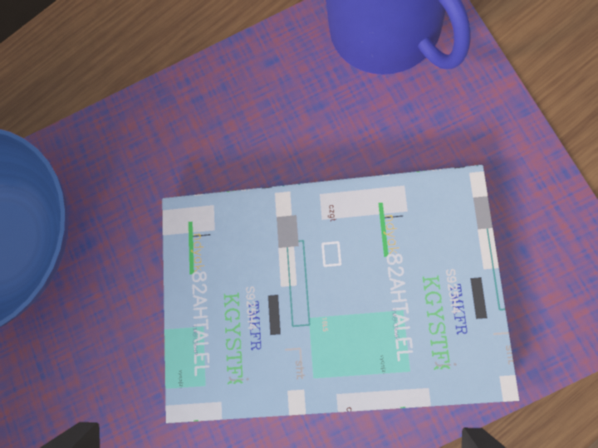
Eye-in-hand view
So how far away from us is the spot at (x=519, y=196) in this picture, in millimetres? 398 mm
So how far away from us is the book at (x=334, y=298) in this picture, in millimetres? 375 mm
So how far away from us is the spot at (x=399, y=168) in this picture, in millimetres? 413 mm
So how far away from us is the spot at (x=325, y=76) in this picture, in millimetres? 436 mm
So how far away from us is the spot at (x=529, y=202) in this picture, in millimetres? 396 mm
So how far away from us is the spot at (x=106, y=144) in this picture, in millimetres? 445 mm
